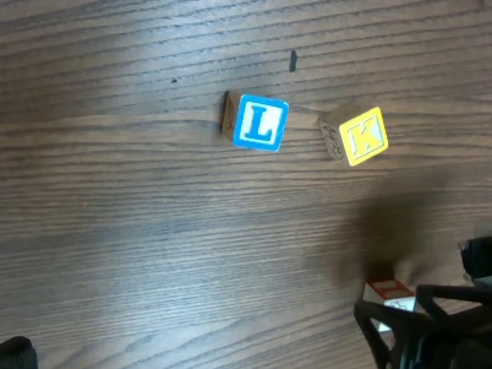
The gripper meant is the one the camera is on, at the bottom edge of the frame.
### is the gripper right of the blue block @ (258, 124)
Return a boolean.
False

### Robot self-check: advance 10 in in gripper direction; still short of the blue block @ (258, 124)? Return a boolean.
False

